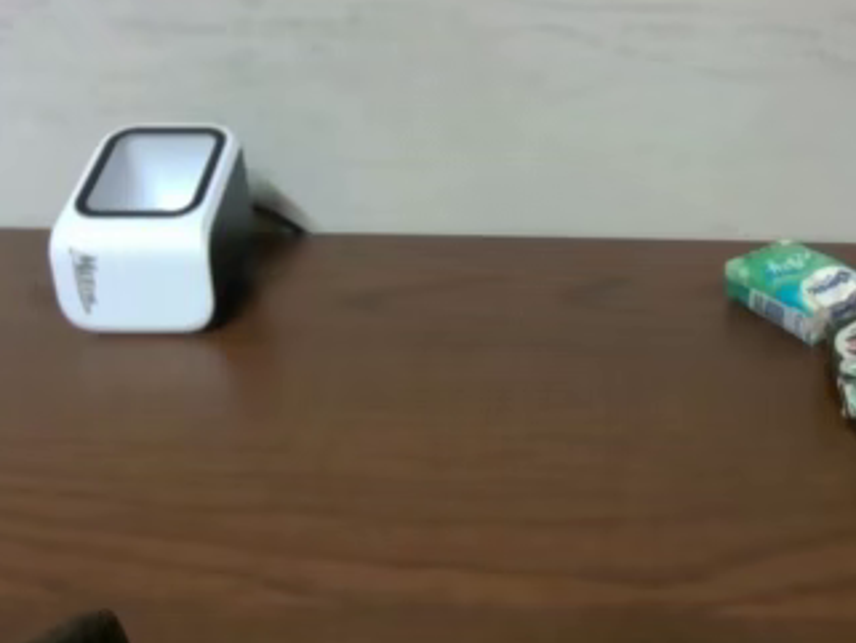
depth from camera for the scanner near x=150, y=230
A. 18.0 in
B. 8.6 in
A
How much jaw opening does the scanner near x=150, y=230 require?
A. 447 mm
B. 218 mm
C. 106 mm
C
